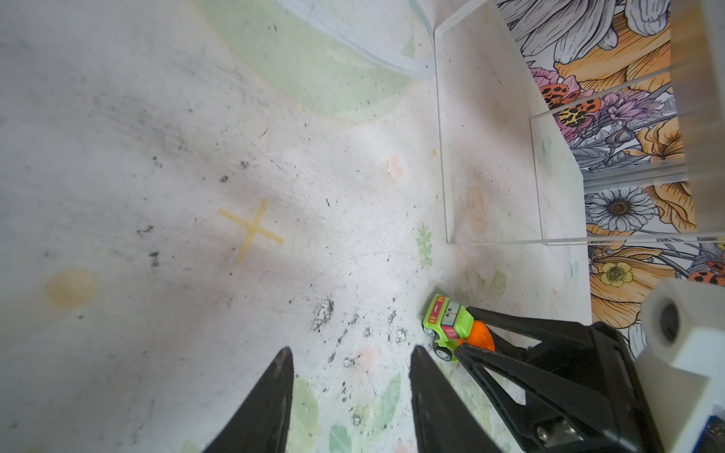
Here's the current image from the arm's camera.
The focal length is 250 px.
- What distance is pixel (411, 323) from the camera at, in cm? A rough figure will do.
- Maybe 19 cm.
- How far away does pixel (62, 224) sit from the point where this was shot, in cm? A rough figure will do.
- About 9 cm.
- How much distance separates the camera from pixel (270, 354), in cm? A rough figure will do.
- Around 12 cm.
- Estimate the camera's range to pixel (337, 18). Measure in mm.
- About 175 mm.
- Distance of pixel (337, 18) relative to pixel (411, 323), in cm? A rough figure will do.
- approx 21 cm
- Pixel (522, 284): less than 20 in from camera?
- yes
